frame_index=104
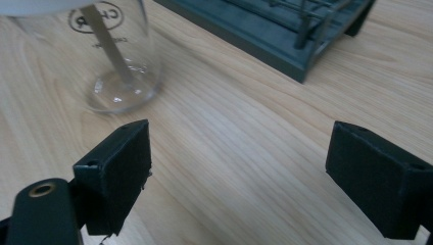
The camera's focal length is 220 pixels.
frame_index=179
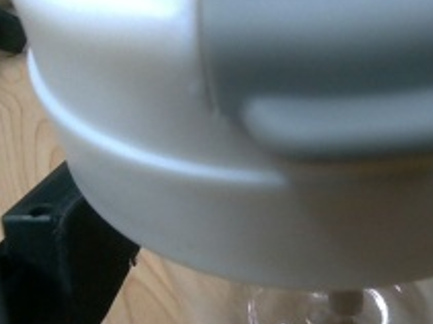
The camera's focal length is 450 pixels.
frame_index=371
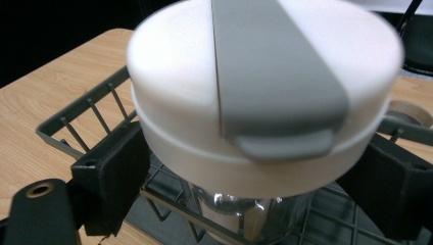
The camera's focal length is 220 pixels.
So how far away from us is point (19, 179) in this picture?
22.7 cm
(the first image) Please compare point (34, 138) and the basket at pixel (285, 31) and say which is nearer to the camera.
point (34, 138)
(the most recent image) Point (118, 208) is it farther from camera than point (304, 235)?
no
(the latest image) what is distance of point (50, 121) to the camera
13.2 cm
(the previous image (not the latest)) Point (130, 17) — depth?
4.1 cm
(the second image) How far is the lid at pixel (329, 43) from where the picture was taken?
3.6 cm
